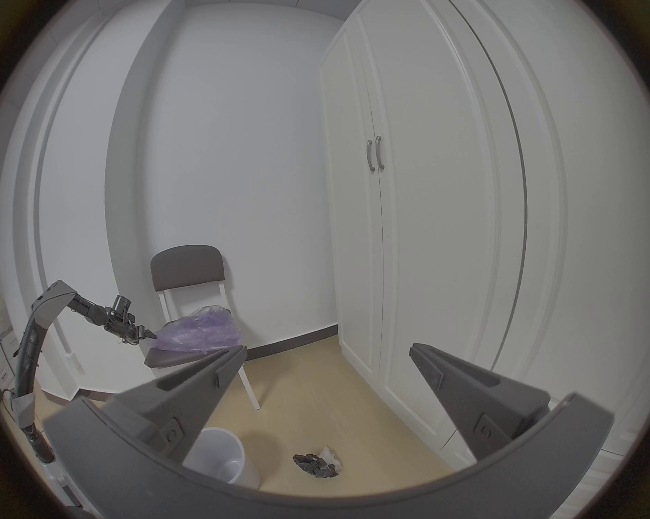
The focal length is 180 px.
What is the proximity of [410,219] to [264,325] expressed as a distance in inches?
40.15

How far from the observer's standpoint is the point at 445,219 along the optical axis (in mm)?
356

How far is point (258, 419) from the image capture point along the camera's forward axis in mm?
625

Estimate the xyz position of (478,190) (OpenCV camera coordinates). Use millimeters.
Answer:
(304, -138, 270)

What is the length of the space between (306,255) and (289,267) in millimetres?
133

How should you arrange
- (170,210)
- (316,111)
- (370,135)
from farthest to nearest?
(316,111) > (170,210) > (370,135)

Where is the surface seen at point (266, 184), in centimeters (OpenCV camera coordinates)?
(-33.5, -42.8, 93.9)

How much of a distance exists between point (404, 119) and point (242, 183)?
33.11 inches

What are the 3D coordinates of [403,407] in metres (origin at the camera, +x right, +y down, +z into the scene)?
(0.311, 0.589, 0.540)

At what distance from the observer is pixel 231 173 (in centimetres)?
84.8

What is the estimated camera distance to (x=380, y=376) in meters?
0.682

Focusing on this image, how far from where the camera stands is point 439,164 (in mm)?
335

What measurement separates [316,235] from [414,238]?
2.418 feet

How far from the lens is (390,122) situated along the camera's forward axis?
0.429 m

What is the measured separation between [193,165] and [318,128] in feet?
2.601

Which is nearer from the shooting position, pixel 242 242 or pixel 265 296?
pixel 242 242

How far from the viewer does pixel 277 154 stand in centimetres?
93.3

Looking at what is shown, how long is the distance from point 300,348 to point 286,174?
1.155 meters

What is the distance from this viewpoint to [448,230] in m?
0.354

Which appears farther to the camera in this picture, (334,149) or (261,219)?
(261,219)

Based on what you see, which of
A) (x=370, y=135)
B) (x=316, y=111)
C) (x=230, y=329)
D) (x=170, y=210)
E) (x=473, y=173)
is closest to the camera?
(x=473, y=173)

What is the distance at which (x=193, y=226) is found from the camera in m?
0.809

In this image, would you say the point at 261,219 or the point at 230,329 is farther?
the point at 261,219
